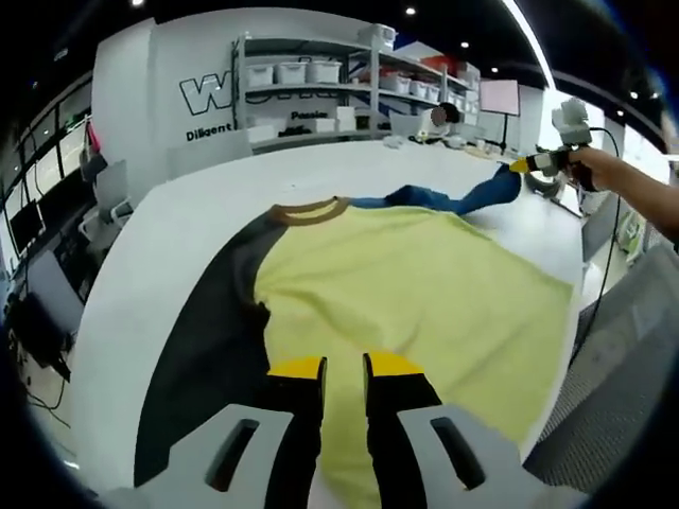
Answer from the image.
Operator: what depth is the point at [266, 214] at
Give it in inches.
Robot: About 13.3 inches.
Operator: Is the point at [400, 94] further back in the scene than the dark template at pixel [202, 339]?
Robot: Yes.
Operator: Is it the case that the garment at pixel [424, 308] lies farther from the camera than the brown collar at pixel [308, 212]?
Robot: No.
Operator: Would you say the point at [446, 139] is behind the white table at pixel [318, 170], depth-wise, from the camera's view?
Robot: Yes.
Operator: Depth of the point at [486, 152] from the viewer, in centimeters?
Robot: About 119.5 centimeters.
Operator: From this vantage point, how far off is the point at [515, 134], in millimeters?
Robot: About 2822 millimeters.
